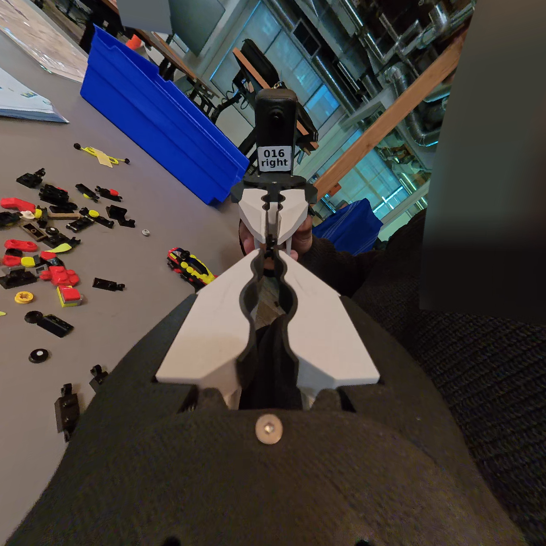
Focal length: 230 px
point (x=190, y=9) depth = 410 cm
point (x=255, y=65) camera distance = 140 cm
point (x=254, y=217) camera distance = 18 cm
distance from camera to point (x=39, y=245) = 18 cm
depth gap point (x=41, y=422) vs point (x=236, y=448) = 7 cm
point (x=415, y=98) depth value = 233 cm
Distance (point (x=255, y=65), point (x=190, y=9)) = 459 cm
